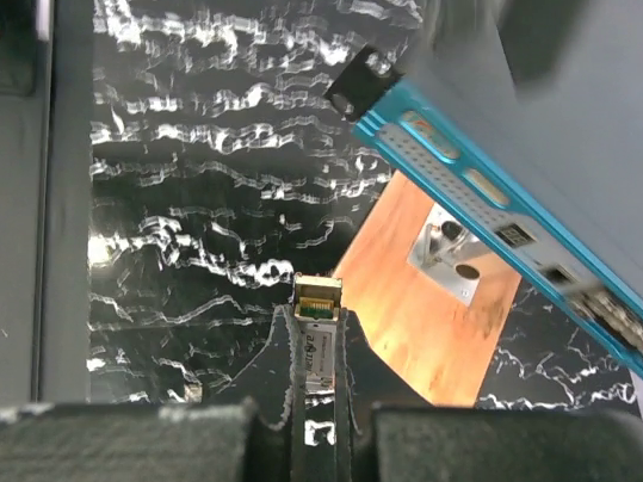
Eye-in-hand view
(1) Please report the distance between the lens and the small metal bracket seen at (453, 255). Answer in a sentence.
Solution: I'd estimate 544mm.
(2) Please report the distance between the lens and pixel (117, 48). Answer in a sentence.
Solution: I'd estimate 522mm.
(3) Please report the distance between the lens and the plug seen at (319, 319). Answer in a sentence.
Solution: I'd estimate 128mm.
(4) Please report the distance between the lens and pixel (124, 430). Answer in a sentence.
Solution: I'd estimate 33mm.
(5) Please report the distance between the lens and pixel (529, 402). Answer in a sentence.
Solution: I'd estimate 578mm.
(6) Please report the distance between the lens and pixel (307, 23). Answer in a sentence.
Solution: I'd estimate 635mm.
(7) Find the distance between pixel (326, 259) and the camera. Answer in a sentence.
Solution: I'd say 535mm.
